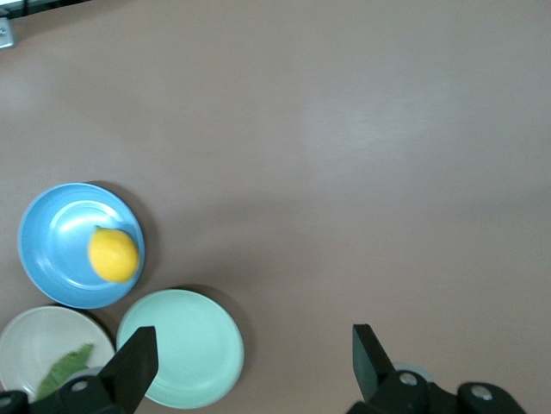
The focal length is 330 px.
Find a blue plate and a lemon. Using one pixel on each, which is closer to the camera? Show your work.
Blue plate: at (56, 234), depth ≈ 52.5 cm
Lemon: at (113, 255), depth ≈ 46.9 cm
Depths: 46.9 < 52.5
Answer: lemon
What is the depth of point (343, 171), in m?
0.494
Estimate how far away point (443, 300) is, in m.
0.507
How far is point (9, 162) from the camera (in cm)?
52.5
